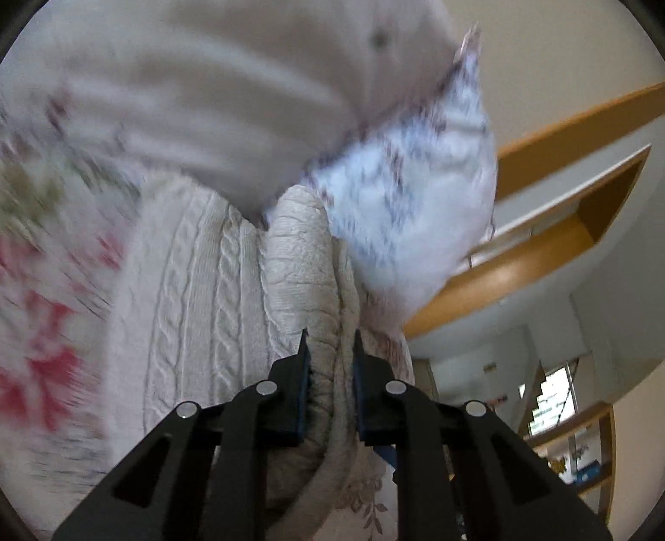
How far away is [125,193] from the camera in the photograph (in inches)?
6.13

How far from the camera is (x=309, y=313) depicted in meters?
0.12

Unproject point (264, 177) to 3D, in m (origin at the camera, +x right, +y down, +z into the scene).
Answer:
(-0.062, -0.085, 0.222)

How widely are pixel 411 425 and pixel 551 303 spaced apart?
4.77m

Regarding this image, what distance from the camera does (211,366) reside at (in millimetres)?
107

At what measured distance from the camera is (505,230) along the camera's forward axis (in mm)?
699

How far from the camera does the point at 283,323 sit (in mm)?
123

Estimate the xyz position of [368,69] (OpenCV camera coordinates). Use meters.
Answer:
(0.029, -0.164, 0.167)

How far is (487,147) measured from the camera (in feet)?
1.10

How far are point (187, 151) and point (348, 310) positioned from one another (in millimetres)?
159

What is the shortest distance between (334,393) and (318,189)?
21.8cm

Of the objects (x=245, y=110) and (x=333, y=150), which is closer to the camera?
(x=245, y=110)

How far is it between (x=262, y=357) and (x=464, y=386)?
4859 millimetres

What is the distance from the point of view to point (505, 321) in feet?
11.55

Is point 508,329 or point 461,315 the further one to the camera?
point 508,329

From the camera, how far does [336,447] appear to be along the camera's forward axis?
0.292 feet

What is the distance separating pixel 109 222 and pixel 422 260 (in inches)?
15.38

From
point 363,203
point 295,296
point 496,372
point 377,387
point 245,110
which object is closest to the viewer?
point 377,387

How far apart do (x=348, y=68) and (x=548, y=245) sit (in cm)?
186.1

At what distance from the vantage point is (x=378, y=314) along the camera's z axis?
0.42 m

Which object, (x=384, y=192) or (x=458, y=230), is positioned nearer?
(x=384, y=192)

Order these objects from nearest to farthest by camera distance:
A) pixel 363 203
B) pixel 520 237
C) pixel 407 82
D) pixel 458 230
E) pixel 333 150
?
1. pixel 407 82
2. pixel 333 150
3. pixel 363 203
4. pixel 458 230
5. pixel 520 237

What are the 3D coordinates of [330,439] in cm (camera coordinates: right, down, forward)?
(-0.1, 6.9, 9.1)
